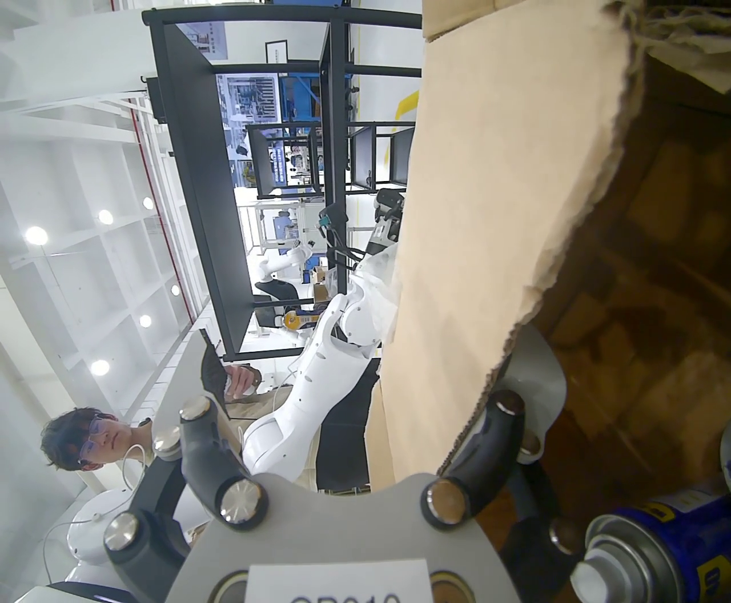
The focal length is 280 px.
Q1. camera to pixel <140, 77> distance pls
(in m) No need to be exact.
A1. 2.69

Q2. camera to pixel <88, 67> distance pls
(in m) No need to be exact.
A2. 2.56

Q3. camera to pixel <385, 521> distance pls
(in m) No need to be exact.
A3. 0.06

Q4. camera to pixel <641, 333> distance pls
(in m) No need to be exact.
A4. 0.18

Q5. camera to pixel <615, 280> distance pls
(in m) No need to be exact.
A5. 0.19

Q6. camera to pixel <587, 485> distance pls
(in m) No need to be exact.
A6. 0.21

